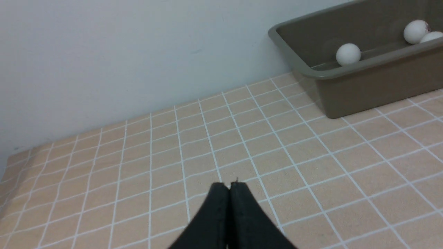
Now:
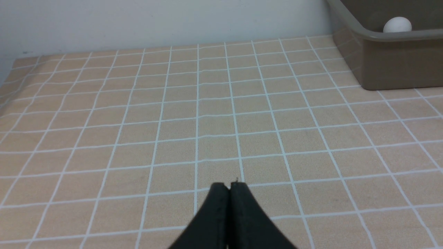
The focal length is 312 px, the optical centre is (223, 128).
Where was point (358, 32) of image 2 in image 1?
[307, 75]
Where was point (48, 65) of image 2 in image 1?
[39, 156]
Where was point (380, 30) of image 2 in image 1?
[333, 60]
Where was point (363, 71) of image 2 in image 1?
[323, 104]
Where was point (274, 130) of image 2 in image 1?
[256, 176]
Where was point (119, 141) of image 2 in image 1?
[115, 220]
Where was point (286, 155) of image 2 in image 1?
[270, 199]
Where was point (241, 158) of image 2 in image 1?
hidden
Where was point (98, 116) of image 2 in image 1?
[93, 198]
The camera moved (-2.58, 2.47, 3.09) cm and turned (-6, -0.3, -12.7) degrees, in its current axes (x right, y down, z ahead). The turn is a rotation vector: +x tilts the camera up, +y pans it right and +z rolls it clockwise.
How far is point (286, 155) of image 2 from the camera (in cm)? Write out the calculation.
Same point in image 1: (270, 199)
Lens distortion: small
With the camera's turn undone = (270, 199) rotated by (6, 0.3, 12.7) degrees = (258, 174)
Shift in x = 258 − 286 = -28 px
Pixels from centre = 258 − 223 = 35 px
Depth = (focal length × move right − pixels from centre × move ahead) ÷ shift = (312 × (-2.58) − 35 × 3.09) ÷ (-28) = (-804.96 − 108.15) ÷ (-28) = -913.11 ÷ (-28) = 32.6 cm
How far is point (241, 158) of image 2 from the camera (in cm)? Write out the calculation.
Same point in image 1: hidden, so can't triangulate
Estimated depth ≈ 32.8 cm
